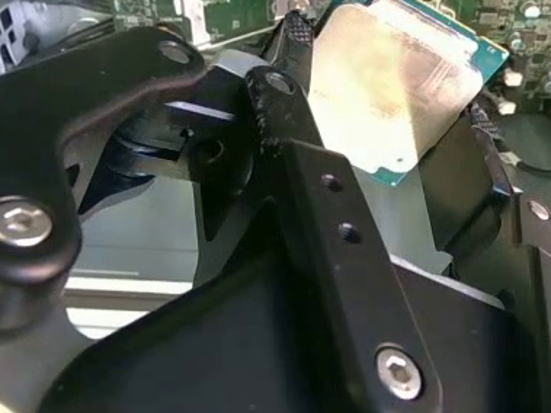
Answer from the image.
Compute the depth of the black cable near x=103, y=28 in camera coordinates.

Approximately 345 mm.

